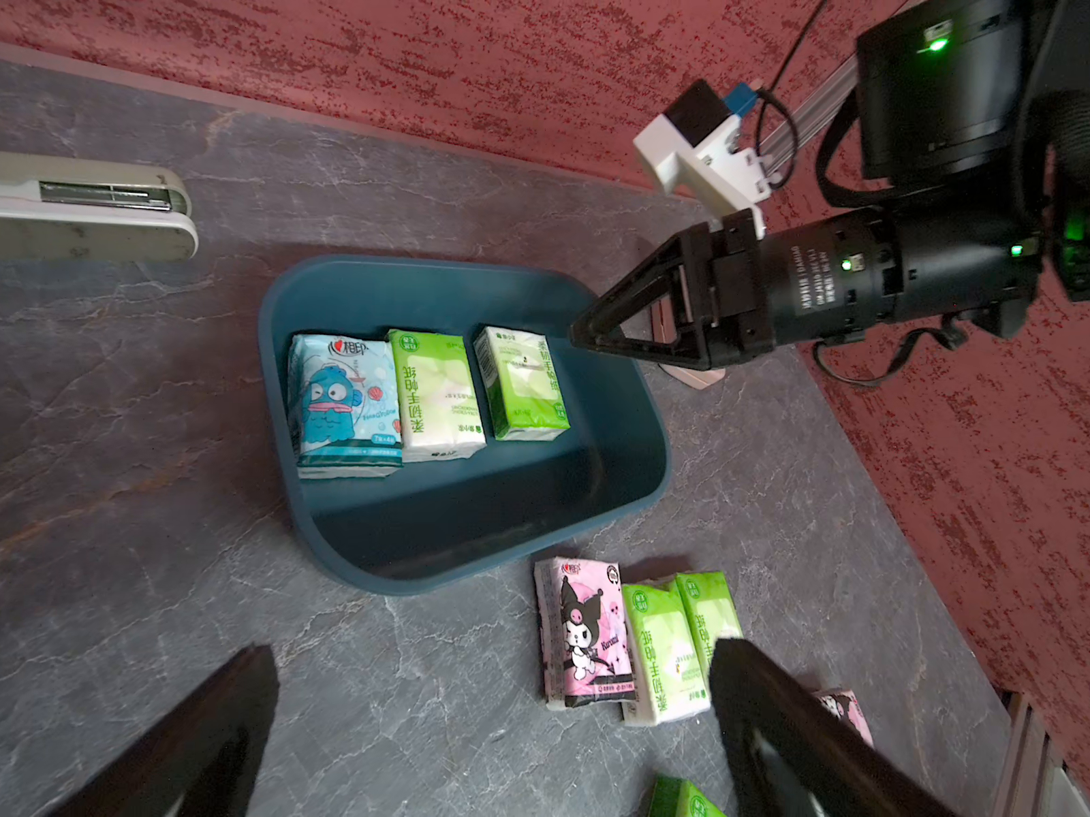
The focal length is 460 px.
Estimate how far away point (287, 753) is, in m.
0.199
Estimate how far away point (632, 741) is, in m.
0.281
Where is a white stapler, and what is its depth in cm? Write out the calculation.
Pixel: (43, 206)
Endpoints: (49, 259), (55, 157)
Span in pixels = √((55 − 49)² + (259 − 157)²) = 102 px
True span ≈ 4.7 cm
Distance from the camera = focal length × true span / span in pixels = 460 × 4.7 / 102 = 21.2 cm
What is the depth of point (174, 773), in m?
0.066
